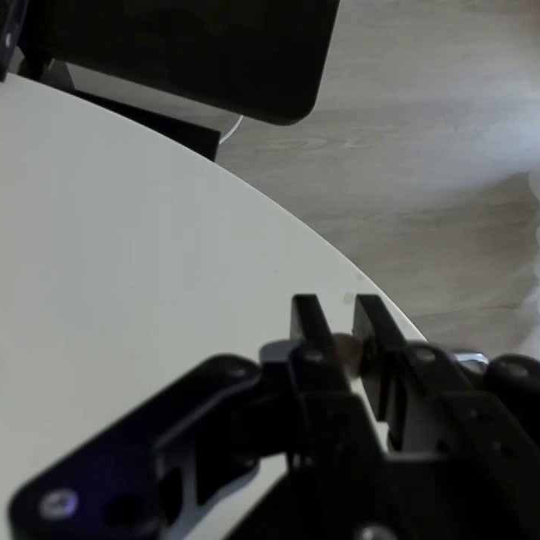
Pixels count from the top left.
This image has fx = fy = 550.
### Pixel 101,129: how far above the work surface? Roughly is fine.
It's 0 centimetres up.

